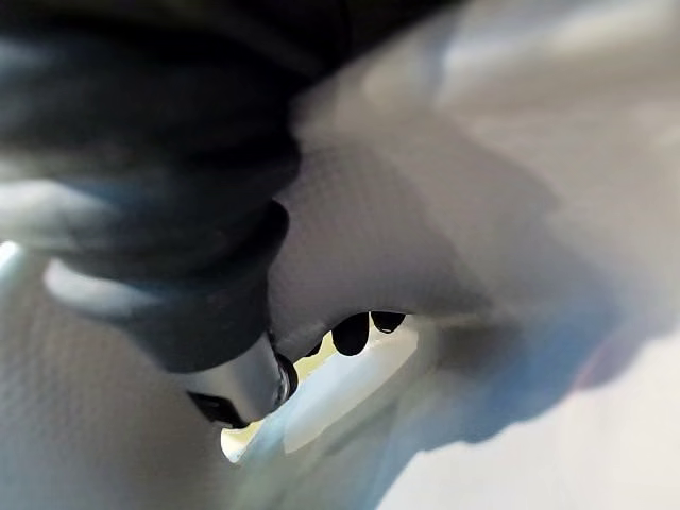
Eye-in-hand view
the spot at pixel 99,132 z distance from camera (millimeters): 39
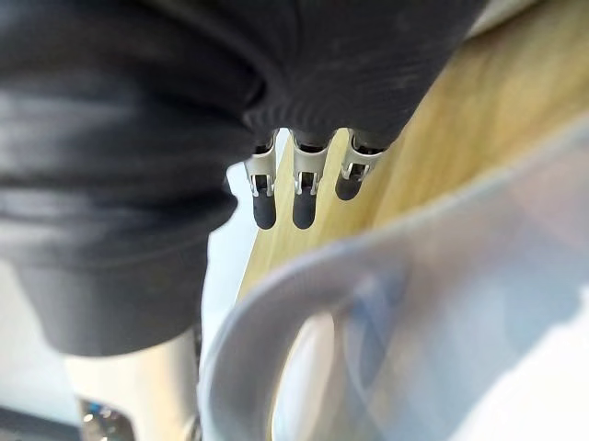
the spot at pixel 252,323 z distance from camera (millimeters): 135
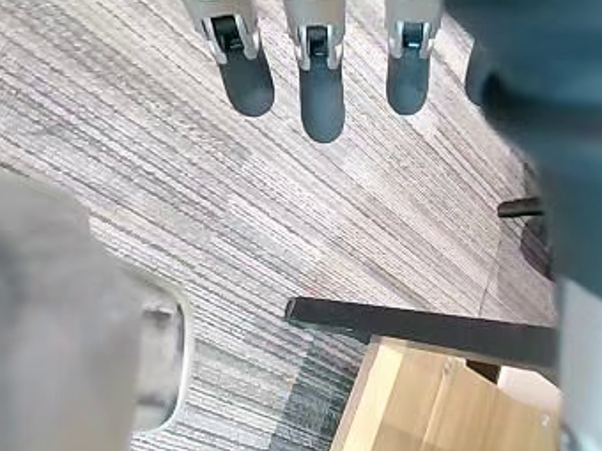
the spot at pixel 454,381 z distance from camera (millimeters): 436
